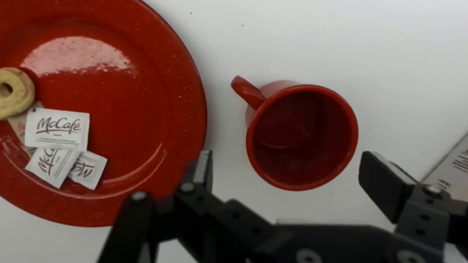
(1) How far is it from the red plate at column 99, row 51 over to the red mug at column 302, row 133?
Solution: Approximately 228 millimeters
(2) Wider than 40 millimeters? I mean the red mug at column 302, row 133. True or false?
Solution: True
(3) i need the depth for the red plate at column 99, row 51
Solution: Approximately 270 millimeters
